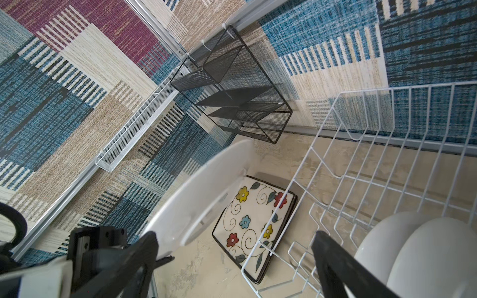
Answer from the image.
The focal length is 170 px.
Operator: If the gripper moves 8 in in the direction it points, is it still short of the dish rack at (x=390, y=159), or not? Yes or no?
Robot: Yes
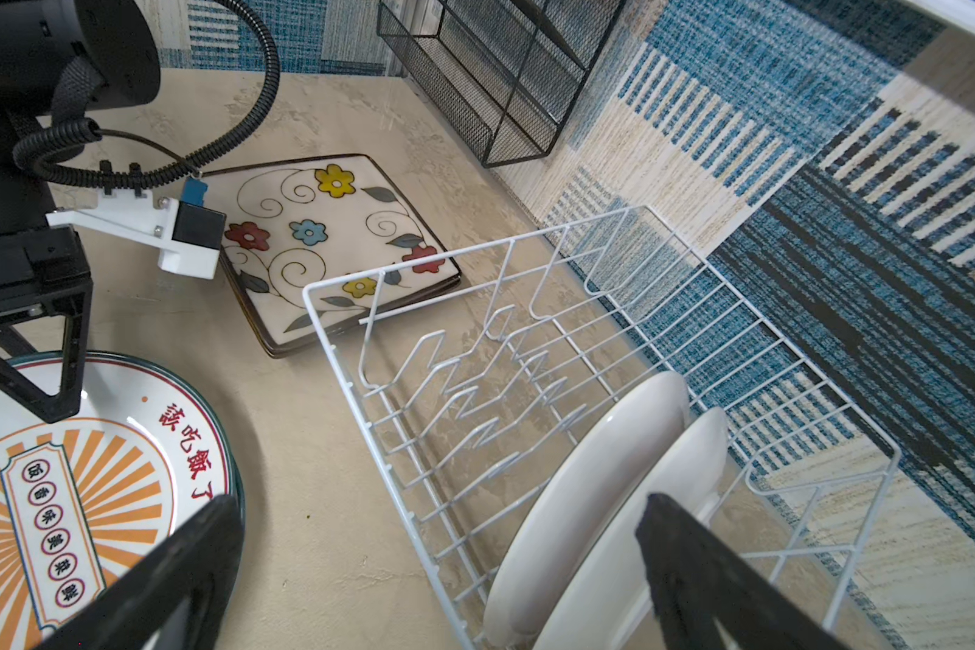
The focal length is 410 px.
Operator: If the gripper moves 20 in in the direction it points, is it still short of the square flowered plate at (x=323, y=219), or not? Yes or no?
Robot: No
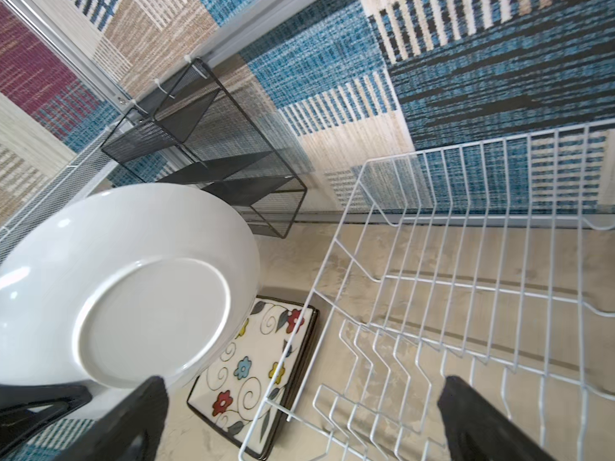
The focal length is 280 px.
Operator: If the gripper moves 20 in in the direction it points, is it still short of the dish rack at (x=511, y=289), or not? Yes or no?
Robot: No
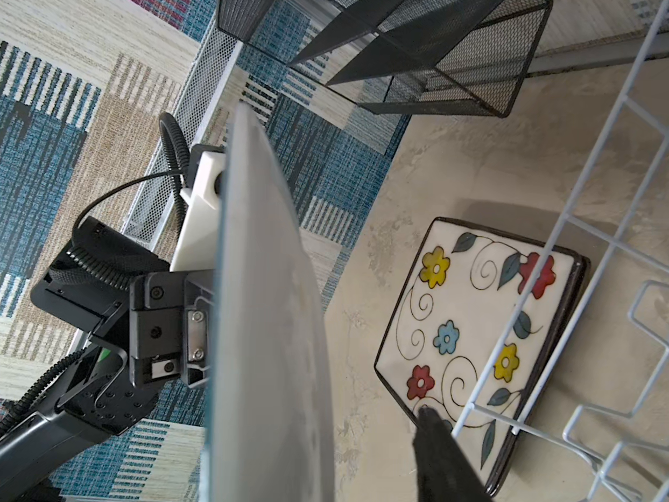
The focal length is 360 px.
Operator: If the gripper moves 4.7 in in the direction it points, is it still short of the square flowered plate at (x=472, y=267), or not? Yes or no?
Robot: Yes
